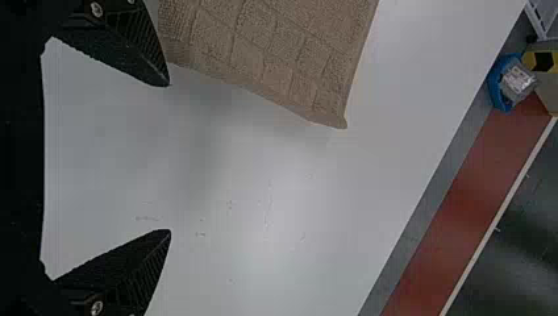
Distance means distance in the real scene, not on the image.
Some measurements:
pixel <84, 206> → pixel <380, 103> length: 29 cm
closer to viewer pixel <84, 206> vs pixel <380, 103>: pixel <84, 206>
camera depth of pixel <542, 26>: 172 cm
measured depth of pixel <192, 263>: 26 cm
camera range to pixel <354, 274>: 37 cm
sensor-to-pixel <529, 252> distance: 303 cm
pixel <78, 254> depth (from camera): 21 cm
